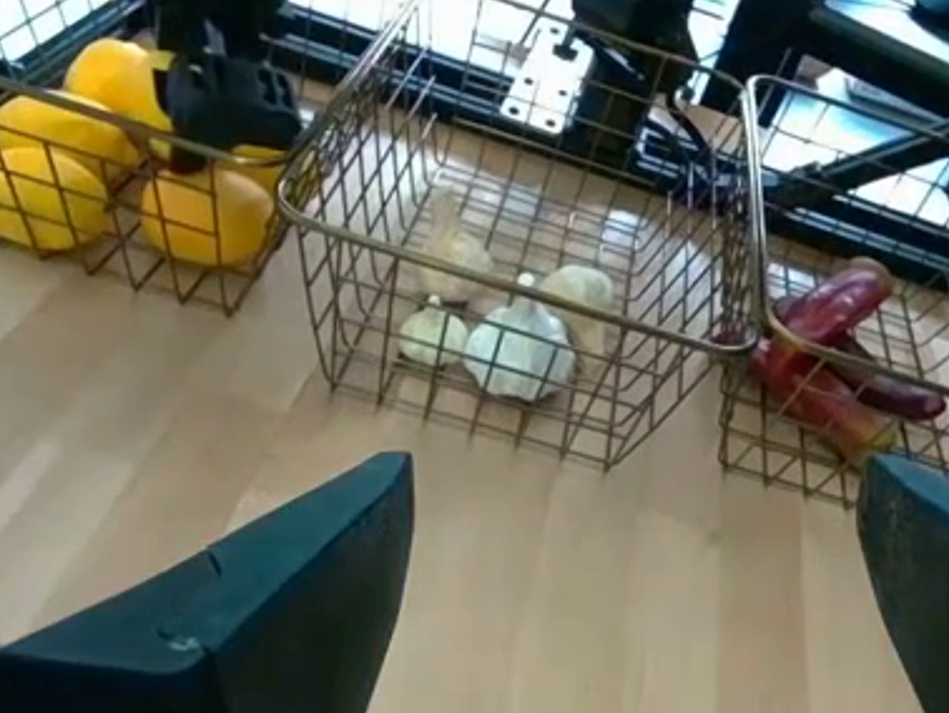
- In pixel coordinates where y counts downward from the top row, which of the garlic bulb located at (518, 355) or the lemon located at (43, 217) has the larger y value?
- the garlic bulb
- If the garlic bulb located at (518, 355) were nudged slightly to the right in the image, would the gap between it and the lemon located at (43, 217) in the photo shrink?
- no
- Cropping away the lower part of the picture bit by bit, which of the lemon located at (43, 217) or the garlic bulb located at (518, 355) is the last to remain?
- the lemon
- To bring the garlic bulb located at (518, 355) toward the lemon located at (43, 217), should the gripper drag it rightward in the image?
- no
